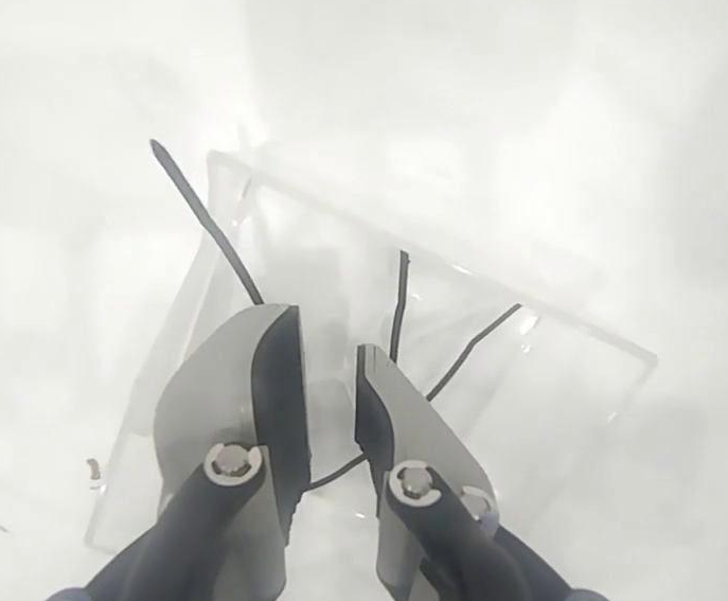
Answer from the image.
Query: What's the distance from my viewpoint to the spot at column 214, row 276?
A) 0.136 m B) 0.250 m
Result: A) 0.136 m
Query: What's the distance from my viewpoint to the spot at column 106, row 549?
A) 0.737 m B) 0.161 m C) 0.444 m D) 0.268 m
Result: B) 0.161 m
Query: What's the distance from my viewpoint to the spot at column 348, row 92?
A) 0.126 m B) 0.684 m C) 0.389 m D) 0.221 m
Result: A) 0.126 m
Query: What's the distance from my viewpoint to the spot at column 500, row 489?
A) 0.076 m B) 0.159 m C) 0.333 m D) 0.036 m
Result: B) 0.159 m
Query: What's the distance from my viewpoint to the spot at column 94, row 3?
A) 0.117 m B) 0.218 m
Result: A) 0.117 m
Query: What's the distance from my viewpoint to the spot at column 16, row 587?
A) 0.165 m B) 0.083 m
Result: A) 0.165 m
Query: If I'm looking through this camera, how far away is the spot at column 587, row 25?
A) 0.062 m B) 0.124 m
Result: B) 0.124 m
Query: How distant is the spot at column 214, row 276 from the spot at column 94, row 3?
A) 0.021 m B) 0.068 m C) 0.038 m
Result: B) 0.068 m
